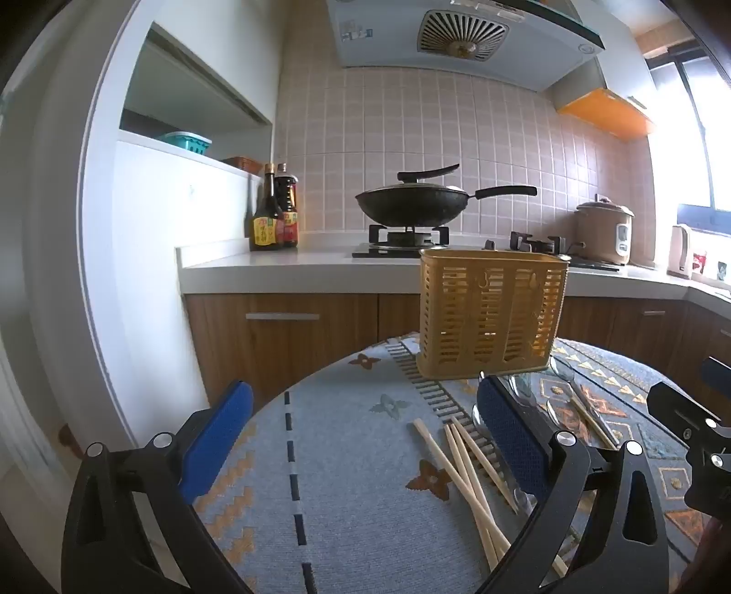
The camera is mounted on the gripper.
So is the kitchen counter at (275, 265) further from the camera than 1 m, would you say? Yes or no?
no

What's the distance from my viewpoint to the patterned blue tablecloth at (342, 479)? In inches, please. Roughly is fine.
7 in

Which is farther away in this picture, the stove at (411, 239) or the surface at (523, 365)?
the stove at (411, 239)

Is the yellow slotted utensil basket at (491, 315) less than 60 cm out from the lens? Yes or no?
yes

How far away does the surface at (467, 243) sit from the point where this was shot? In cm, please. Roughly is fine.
101 cm

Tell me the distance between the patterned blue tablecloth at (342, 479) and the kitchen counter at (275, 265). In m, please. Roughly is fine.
0.37 m

